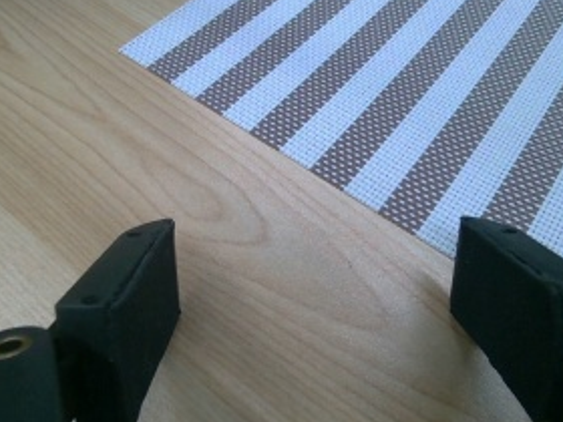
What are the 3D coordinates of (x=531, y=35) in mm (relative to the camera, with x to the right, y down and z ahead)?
(91, -64, 159)

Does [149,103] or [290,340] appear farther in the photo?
[149,103]

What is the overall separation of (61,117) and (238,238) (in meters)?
0.07

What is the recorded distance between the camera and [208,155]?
0.430 ft

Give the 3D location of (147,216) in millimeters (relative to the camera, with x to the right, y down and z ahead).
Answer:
(-37, 1, 120)

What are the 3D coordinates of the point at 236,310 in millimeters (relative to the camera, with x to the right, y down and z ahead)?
(-11, 24, 107)

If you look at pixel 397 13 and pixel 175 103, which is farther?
pixel 397 13

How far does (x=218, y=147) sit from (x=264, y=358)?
6.4cm

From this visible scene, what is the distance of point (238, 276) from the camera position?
0.367ft

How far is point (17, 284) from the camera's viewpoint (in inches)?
4.31

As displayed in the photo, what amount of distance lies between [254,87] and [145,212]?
56 millimetres

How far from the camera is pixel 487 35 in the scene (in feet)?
0.52

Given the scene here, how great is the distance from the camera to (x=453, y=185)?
0.13m

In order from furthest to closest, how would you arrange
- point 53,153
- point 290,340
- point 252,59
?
point 252,59 → point 53,153 → point 290,340

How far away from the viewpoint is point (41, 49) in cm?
15.5

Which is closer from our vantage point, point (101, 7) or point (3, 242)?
point (3, 242)

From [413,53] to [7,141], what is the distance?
0.14 meters

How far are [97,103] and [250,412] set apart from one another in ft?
0.35

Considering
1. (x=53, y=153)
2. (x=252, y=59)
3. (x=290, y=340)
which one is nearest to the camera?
(x=290, y=340)

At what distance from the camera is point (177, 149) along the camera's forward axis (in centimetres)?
13.2

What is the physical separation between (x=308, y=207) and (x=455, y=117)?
0.06 meters

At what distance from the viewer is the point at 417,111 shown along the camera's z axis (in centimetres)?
14.0

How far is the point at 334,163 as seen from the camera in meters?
0.13
